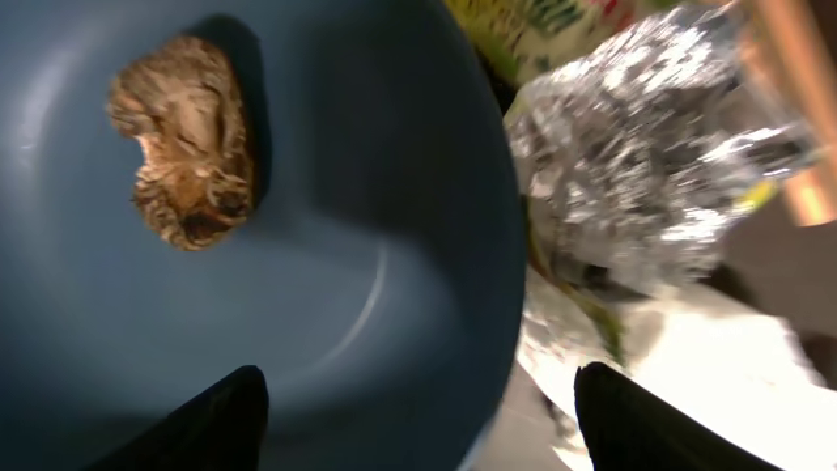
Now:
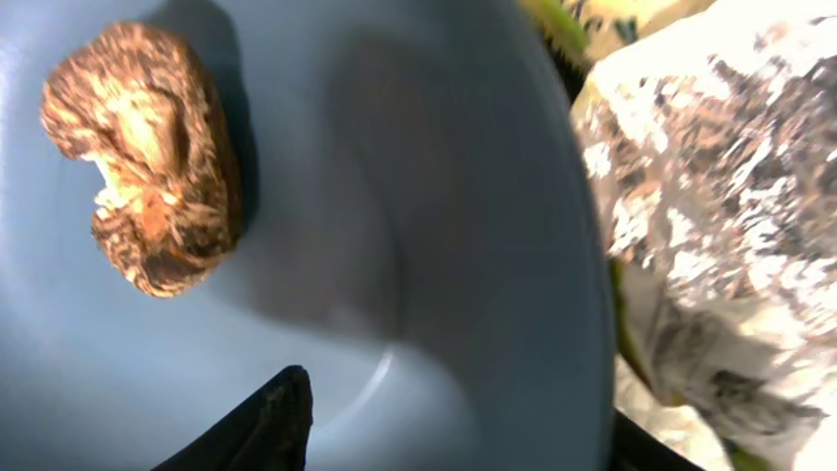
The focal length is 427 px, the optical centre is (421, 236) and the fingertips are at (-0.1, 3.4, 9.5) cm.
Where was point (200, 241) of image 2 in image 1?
[232, 204]
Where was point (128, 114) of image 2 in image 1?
[185, 104]
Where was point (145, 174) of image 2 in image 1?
[193, 151]
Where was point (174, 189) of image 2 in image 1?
[214, 163]
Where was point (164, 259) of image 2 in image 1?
[200, 218]
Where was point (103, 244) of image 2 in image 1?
[143, 208]
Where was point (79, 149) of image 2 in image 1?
[137, 130]
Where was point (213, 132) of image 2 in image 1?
[244, 122]
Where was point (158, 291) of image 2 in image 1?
[192, 245]
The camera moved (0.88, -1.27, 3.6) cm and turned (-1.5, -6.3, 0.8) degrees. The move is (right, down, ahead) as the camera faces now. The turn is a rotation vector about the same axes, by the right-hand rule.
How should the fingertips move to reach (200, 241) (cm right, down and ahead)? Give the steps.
Match in image 1: (232, 204)
Lens distortion: small
With the camera's turn undone = (232, 204) rotated by (1.5, 6.3, -0.8) degrees = (285, 196)
Parallax in x = 285 - 200 = 85 px
Pixels from centre = 285 - 421 = -136 px
Depth = (focal length · move right - pixels from centre · move ahead) / parallax = (427 · 0.88 - (-136) · 3.6) / 85 = (375.76 - (-489.6)) / 85 = 865.36 / 85 = 10.2 cm
Right of the camera = (x - centre x) · depth / focal length = (200 - 421) · 10.2 / 427 = -5.3 cm
Down from the camera = (y - centre y) · depth / focal length = (241 - 236) · 10.2 / 427 = 0.1 cm
From the fingertips = (right, down, depth) - fingertips = (-5.3, 0.1, 10.2) - (-0.1, 3.4, 9.5) = (-5.2, -3.3, 0.7) cm
Would the fingertips close on that exact spot? no
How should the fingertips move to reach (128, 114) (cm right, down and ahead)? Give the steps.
Match in image 1: (185, 104)
Lens distortion: small
With the camera's turn undone = (185, 104) rotated by (1.5, 6.3, -0.8) degrees = (240, 102)
Parallax in x = 240 - 128 = 112 px
Pixels from centre = 240 - 421 = -181 px
Depth = (focal length · move right - pixels from centre · move ahead) / parallax = (427 · 0.88 - (-181) · 3.6) / 112 = (375.76 - (-651.6)) / 112 = 1027.36 / 112 = 9.2 cm
Right of the camera = (x - centre x) · depth / focal length = (128 - 421) · 9.2 / 427 = -6.3 cm
Down from the camera = (y - centre y) · depth / focal length = (114 - 236) · 9.2 / 427 = -2.6 cm
From the fingertips = (right, down, depth) - fingertips = (-6.3, -2.6, 9.2) - (-0.1, 3.4, 9.5) = (-6.2, -6.0, -0.3) cm
Would the fingertips close on that exact spot? no
